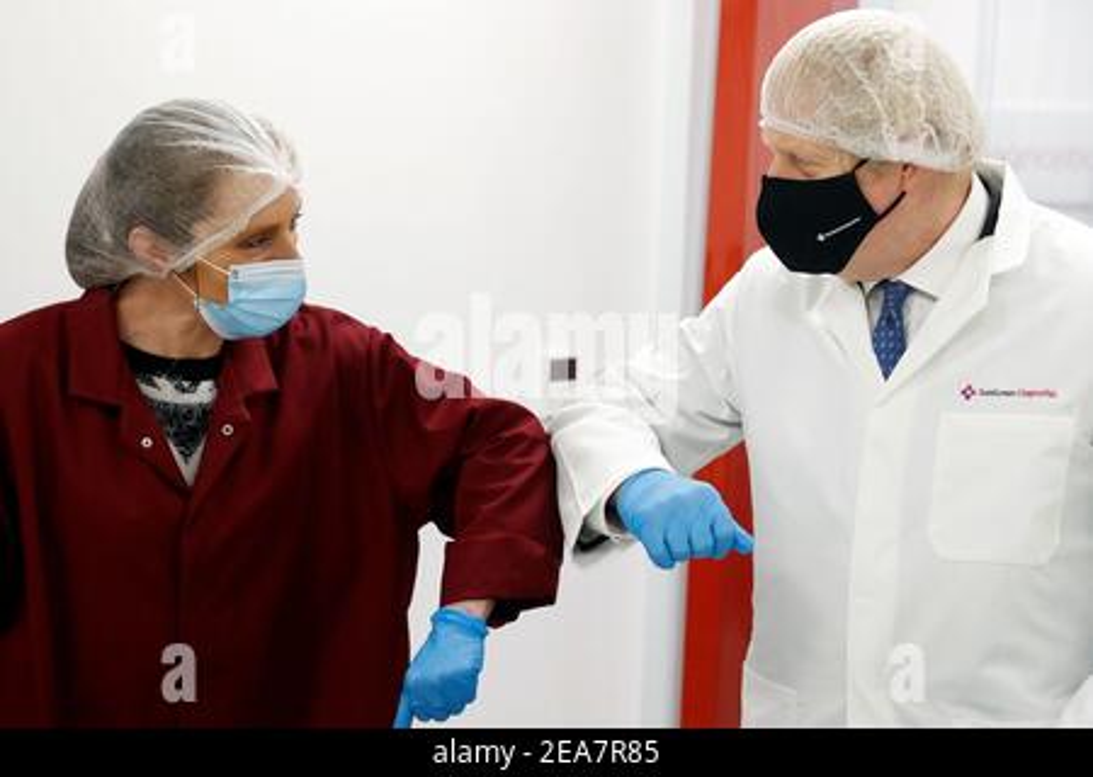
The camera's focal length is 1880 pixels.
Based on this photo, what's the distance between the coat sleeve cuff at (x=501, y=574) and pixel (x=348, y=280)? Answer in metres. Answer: 0.60
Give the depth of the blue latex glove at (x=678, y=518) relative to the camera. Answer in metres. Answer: 1.74
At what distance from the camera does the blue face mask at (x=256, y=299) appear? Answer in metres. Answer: 1.78
